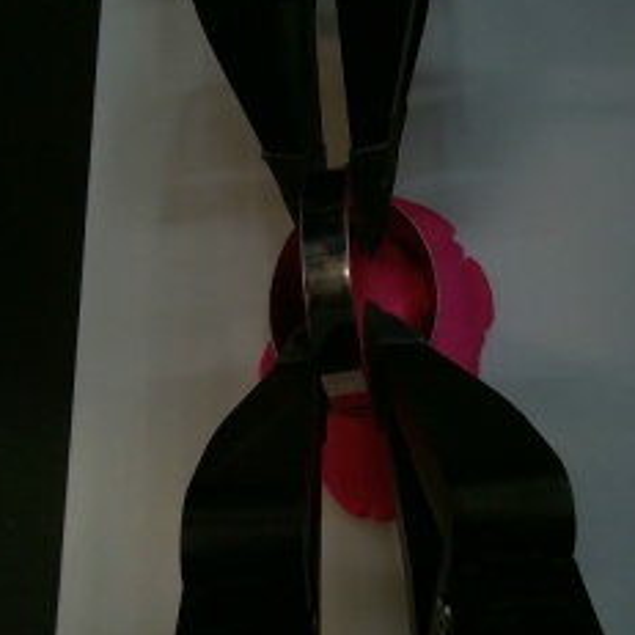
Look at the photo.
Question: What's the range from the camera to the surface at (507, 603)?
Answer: About 66 millimeters from the camera.

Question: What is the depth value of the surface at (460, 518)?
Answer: The surface at (460, 518) sits about 71 millimeters away.

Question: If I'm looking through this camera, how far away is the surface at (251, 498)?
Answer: Around 73 millimeters.

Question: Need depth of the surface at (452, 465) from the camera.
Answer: 77 millimeters, roughly.

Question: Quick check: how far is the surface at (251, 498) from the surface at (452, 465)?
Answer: It's about 36 millimeters.

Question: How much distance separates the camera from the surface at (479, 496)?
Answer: About 71 millimeters.

